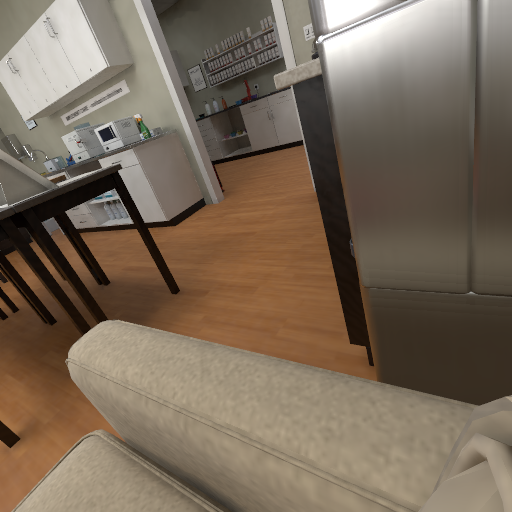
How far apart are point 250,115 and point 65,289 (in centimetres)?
392.1

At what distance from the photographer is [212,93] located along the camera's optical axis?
5.77 metres

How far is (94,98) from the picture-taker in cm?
345.0

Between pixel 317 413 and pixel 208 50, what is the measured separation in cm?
630.2

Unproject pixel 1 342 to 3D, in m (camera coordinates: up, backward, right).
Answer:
(-0.581, -2.005, -1.711)

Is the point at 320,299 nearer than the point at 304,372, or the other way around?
the point at 304,372

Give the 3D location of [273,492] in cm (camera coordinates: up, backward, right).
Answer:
(-22.9, -28.9, 1.7)

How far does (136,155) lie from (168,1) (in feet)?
13.42

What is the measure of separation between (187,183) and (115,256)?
3.494 ft

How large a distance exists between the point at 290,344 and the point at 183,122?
2632 millimetres

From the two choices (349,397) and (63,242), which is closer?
(349,397)

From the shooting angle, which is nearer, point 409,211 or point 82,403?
point 409,211

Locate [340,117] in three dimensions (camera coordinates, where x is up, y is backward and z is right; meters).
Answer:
(0.126, -0.271, 0.077)

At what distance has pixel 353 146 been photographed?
0.916ft

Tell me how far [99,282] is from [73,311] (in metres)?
1.06

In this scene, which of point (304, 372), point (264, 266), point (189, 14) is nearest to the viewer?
point (304, 372)

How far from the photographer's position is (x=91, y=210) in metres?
3.71

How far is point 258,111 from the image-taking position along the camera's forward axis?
16.016 feet

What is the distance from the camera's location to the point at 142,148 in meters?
2.78

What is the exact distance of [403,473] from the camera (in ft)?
0.73

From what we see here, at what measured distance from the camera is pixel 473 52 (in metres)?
0.21

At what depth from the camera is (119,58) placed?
2789mm

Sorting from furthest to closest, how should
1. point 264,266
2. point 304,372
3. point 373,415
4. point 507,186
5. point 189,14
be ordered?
point 189,14 > point 264,266 > point 304,372 > point 373,415 > point 507,186
